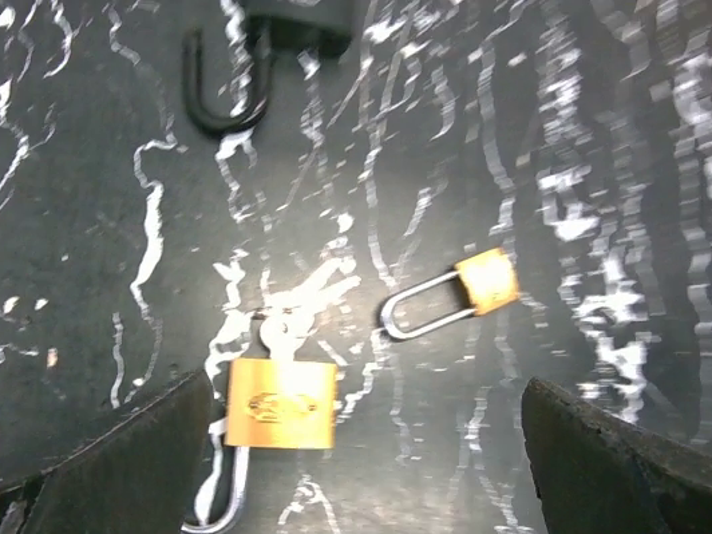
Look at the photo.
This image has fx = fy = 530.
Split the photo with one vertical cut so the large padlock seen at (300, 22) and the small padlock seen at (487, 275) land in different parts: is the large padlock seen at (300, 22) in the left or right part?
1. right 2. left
2

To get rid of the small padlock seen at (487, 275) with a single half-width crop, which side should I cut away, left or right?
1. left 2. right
2

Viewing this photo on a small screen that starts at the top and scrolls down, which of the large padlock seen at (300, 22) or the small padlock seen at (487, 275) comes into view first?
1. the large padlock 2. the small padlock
1

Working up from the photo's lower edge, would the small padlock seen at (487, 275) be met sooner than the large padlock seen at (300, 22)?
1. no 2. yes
2

